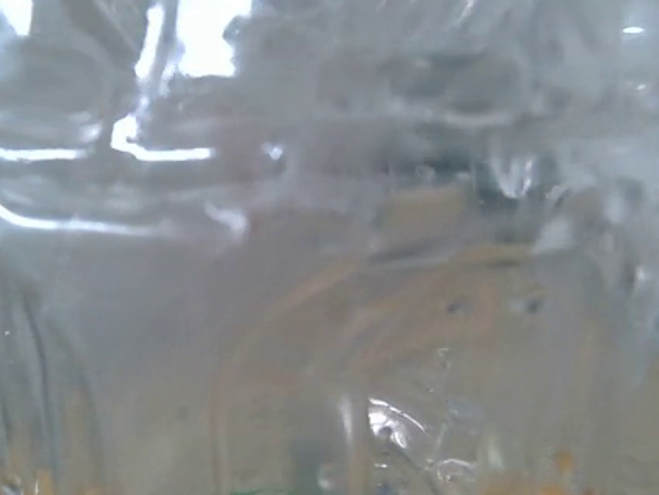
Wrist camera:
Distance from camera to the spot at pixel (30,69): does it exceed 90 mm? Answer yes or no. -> yes
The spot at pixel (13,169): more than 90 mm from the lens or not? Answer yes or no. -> yes
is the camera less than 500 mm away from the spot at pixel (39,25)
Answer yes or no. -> yes
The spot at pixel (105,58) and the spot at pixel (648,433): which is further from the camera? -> spot at pixel (648,433)
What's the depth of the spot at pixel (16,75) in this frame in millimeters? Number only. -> 188
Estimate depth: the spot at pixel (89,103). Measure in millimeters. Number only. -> 187
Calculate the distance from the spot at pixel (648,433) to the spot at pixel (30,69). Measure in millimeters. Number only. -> 590
